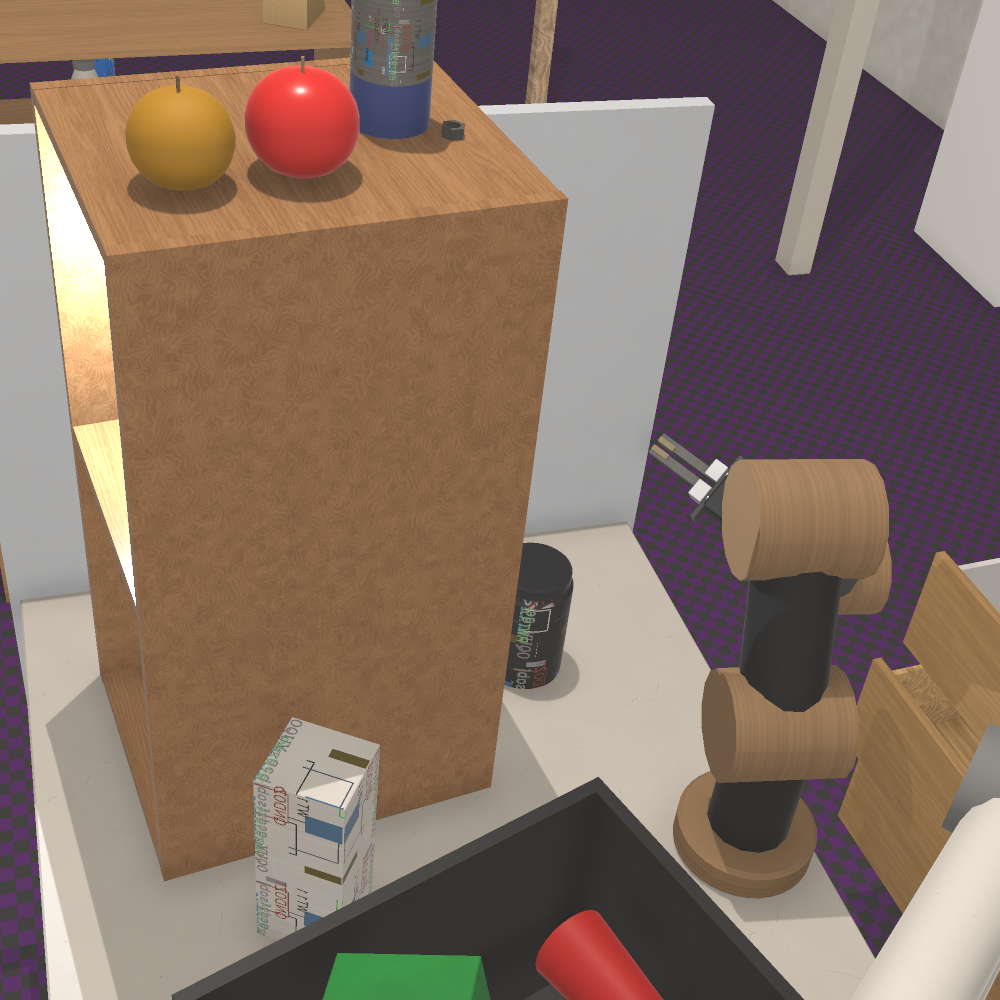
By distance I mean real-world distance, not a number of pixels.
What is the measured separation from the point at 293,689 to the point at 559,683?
39.4 cm

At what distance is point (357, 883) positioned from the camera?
1199 mm

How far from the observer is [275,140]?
3.067ft

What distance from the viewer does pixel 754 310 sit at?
340.4 centimetres

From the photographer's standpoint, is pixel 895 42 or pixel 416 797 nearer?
pixel 416 797

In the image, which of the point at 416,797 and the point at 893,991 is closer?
the point at 893,991

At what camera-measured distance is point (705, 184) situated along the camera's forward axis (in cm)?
391.7

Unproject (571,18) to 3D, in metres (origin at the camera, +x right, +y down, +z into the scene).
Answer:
(0.242, -1.628, 4.825)

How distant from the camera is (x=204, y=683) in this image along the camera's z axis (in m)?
1.132

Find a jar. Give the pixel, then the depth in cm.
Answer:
[539, 617], 141.3 cm

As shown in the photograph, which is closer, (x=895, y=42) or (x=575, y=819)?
(x=575, y=819)

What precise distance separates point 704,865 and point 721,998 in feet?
0.663

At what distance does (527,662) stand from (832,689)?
0.345 meters

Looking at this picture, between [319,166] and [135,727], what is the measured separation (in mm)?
659

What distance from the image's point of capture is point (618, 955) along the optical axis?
110.3 centimetres

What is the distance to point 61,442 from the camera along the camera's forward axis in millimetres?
1412

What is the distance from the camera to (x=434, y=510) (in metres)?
1.120

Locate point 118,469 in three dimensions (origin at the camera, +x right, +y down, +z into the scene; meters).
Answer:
(-0.321, -0.026, 1.200)
